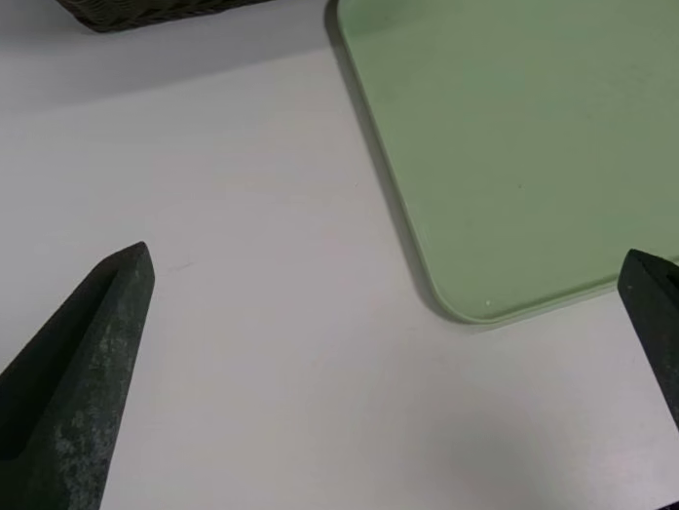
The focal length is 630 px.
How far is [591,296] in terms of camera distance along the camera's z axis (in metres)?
0.425

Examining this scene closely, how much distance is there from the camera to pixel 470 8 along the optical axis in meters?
0.484

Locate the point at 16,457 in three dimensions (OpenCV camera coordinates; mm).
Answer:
(-38, 24, 72)

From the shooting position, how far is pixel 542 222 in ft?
1.431

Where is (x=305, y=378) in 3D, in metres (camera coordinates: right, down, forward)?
(-0.021, 0.078, 0.390)

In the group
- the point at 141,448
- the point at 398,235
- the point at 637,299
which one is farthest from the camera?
the point at 398,235

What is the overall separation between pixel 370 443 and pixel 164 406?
0.128m

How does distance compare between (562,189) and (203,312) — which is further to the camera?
(562,189)

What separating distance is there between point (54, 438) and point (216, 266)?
0.334m

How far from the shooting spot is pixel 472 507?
37.5 cm

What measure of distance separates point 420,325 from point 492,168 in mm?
125

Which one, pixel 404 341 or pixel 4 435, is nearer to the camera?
pixel 4 435

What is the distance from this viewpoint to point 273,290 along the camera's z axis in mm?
406

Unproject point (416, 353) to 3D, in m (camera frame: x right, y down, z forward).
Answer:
(0.049, 0.063, 0.401)

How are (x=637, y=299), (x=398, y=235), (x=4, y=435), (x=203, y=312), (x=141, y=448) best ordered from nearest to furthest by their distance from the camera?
(x=4, y=435) < (x=637, y=299) < (x=141, y=448) < (x=203, y=312) < (x=398, y=235)

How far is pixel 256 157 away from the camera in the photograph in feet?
1.421

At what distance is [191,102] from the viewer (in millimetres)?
442

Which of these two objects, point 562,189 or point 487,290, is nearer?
point 487,290

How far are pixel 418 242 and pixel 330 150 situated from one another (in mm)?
89

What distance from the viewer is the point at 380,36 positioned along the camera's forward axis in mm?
468

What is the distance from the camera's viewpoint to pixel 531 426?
0.394 meters

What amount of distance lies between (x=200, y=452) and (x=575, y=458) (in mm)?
234

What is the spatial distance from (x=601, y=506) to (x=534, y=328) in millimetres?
118
